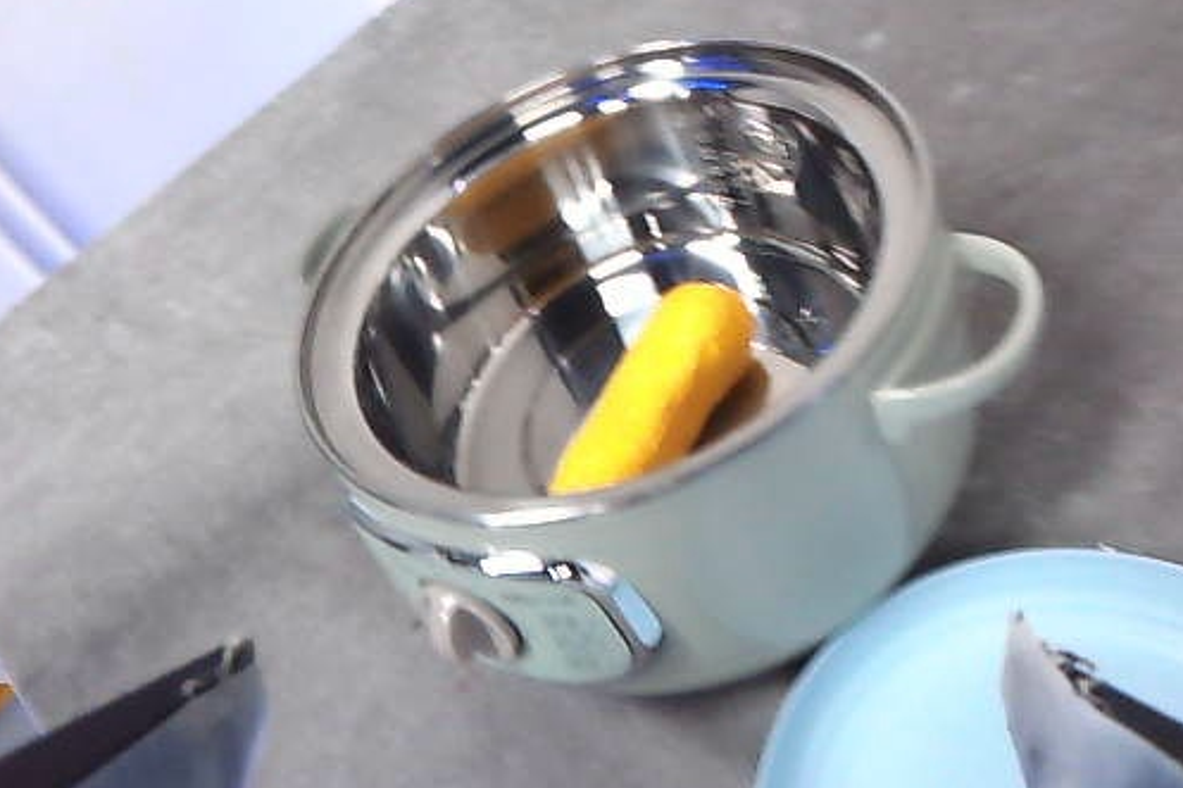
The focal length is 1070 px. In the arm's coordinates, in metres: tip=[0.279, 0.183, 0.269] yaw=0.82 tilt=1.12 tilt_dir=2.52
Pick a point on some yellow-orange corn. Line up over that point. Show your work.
Yellow-orange corn: pixel (660, 391)
Spot straight below the gripper: below the image
Gap right in the image ≈ -0.035 m
Gap up in the image ≈ 0.218 m
Image right, in the arm's axes = (cos(yaw), sin(yaw)) = (cos(0.82), sin(0.82)) = (0.682, 0.731)
Image up, in the arm's axes = (-sin(yaw), cos(yaw)) = (-0.731, 0.682)
Move = gap right × image right + gap up × image up = -0.035 × (0.682, 0.731) + 0.218 × (-0.731, 0.682) = (-0.183, 0.123) m
Goal = tip + move = (0.279, 0.183) + (-0.183, 0.123) = (0.096, 0.306) m
Distance to move = √((-0.183)² + 0.123²) = 0.220 m
Lined up already (within 0.02 m)? 0.220 ≥ 0.02, so no
